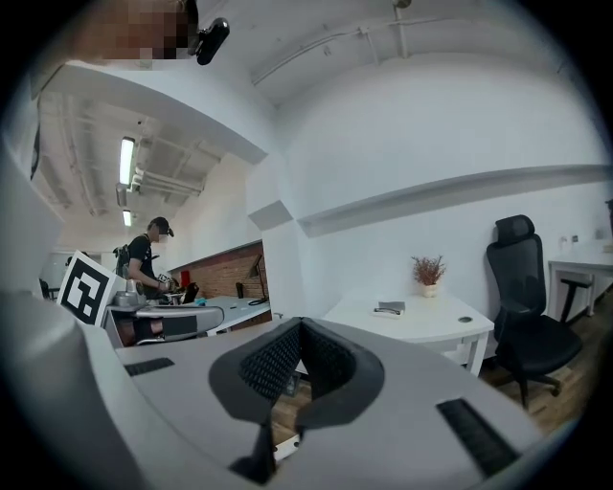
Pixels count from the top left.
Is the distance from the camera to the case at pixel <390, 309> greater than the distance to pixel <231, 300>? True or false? False
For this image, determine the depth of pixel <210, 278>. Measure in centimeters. About 233 centimeters from the camera.
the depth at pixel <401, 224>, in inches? About 37 inches.
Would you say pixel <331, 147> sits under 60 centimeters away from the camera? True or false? False
